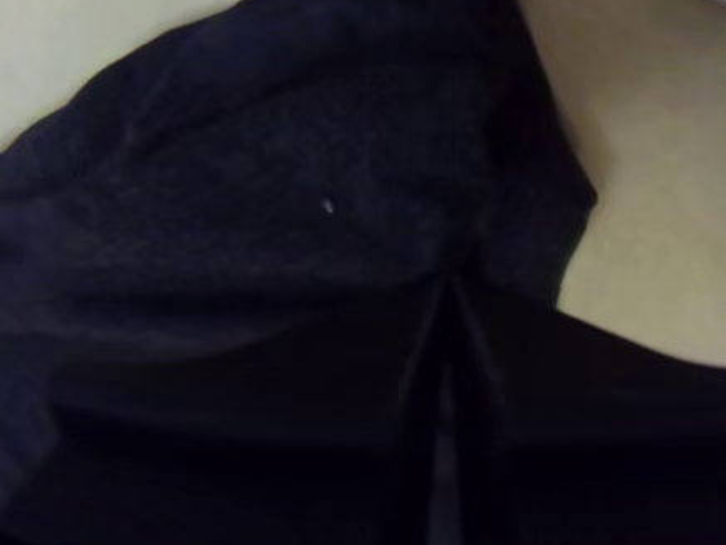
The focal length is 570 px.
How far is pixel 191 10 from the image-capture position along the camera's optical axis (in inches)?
7.62

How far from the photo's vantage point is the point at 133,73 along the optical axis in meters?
0.197

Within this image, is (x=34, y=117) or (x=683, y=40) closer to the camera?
(x=683, y=40)

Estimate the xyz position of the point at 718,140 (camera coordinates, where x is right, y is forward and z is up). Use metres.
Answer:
(0.120, 0.162, 0.040)

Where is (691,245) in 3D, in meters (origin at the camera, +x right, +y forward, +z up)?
(0.113, 0.175, 0.005)

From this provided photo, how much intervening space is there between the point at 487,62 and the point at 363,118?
0.043 m

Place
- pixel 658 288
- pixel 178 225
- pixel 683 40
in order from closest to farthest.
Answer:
pixel 683 40 → pixel 658 288 → pixel 178 225

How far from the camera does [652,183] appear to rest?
0.173m

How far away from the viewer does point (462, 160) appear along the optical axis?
0.171 meters

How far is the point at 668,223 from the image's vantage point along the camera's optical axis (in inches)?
6.89

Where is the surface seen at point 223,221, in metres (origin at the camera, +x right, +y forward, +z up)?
(-0.050, 0.199, 0.016)

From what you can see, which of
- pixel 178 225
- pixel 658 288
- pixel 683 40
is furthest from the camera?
pixel 178 225

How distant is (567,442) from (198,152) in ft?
0.585

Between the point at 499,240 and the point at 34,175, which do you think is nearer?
the point at 499,240

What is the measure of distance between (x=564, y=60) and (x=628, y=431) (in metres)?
0.158

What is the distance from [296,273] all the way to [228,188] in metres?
0.037

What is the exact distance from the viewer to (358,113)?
17.6 cm

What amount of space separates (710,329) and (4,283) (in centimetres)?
30.6

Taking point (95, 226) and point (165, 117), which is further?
point (95, 226)

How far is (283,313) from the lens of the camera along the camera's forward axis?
0.202m

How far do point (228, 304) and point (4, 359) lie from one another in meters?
0.155

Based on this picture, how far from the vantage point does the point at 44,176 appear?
0.214 meters

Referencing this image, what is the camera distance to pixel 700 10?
151 millimetres
